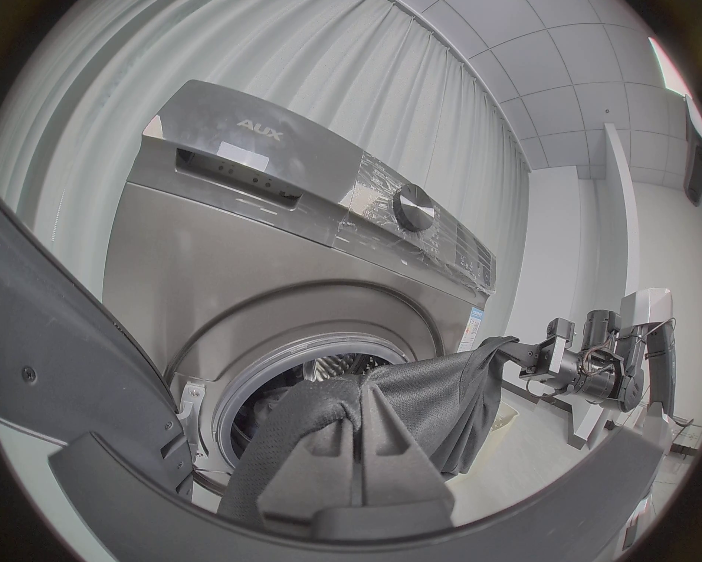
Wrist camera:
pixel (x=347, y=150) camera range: 7.4 in.
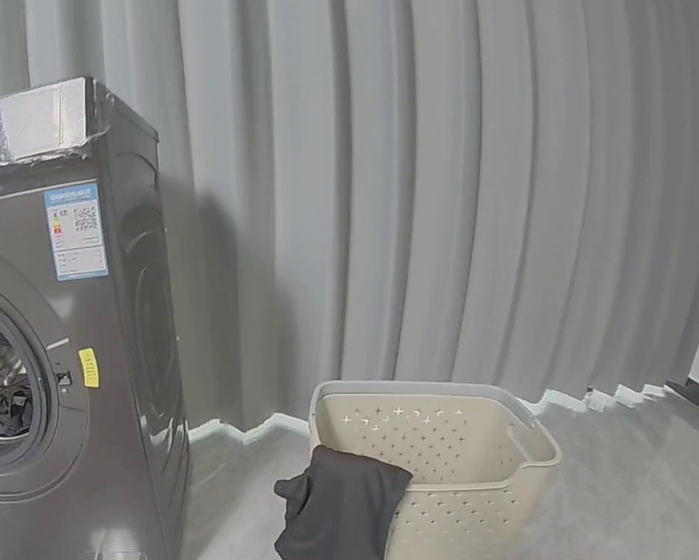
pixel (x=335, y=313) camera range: 45.0 in.
